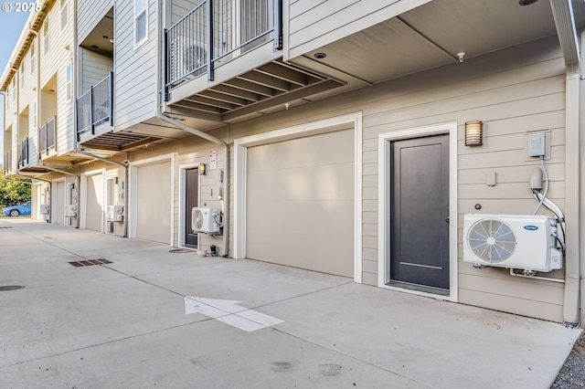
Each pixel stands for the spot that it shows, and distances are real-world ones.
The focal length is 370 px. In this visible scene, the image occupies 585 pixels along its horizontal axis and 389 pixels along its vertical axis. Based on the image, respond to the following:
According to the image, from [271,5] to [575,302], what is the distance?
170 inches

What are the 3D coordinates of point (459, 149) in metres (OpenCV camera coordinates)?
(1.79, -0.49, 3.95)

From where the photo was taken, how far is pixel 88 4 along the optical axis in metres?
9.52

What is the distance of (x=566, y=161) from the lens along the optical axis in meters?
3.24

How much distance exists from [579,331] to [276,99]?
14.7 feet

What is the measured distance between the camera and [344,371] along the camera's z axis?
2.43 m

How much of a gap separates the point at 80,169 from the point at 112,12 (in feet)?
24.9

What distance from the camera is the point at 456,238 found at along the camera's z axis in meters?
3.95

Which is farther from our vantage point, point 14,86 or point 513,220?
point 14,86

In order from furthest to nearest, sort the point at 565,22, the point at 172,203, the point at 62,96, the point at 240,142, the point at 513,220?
1. the point at 62,96
2. the point at 172,203
3. the point at 240,142
4. the point at 513,220
5. the point at 565,22

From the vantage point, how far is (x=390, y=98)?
15.0ft

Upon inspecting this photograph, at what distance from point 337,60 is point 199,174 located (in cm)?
469

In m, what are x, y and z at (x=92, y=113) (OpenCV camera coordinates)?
(-4.83, -1.96, 8.88)

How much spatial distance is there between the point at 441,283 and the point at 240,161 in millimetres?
4150

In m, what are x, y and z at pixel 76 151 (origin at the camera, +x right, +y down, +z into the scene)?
(-5.96, -1.20, 10.12)

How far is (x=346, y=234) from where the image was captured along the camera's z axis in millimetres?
5238

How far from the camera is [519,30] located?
3.22 m

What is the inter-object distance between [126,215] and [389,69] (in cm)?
888

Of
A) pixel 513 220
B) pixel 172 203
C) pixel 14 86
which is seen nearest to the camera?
pixel 513 220

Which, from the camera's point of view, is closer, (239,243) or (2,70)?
(239,243)

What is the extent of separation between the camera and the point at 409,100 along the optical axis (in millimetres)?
4395

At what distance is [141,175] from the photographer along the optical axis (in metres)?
10.5

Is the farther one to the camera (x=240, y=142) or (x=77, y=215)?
(x=77, y=215)
